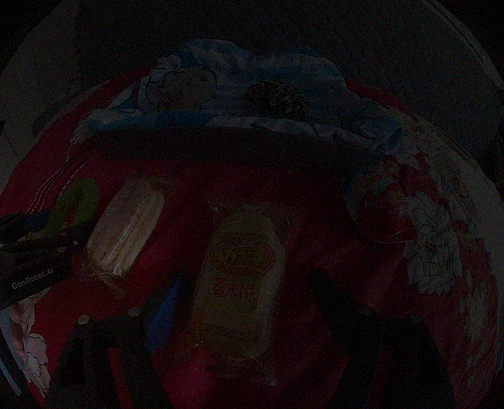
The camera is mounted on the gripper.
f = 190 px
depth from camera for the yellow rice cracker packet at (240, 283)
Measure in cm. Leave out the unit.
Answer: 8.6
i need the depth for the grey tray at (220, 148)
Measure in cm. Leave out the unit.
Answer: 15.4
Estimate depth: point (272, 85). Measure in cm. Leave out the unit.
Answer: 18.1
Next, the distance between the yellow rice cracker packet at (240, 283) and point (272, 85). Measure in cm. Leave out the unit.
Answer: 20.8
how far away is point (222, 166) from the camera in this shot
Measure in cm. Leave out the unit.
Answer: 16.2
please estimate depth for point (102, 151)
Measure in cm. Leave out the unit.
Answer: 16.2
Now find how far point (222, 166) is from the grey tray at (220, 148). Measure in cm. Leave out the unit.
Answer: 1.7
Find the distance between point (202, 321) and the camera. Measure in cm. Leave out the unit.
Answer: 8.0
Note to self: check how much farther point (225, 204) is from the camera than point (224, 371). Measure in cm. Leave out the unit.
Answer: 3.8
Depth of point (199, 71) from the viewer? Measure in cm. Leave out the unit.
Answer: 18.3
